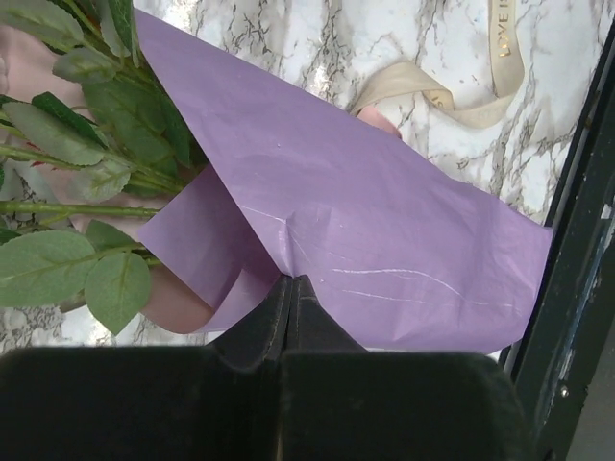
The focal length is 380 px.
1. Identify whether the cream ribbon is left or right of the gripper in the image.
Right.
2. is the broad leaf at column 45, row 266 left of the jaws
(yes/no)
Yes.
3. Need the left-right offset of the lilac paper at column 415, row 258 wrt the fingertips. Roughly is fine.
Right by 6 centimeters.
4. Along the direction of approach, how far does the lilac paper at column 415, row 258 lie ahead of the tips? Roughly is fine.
3 centimeters.
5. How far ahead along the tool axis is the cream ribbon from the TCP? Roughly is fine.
19 centimeters.
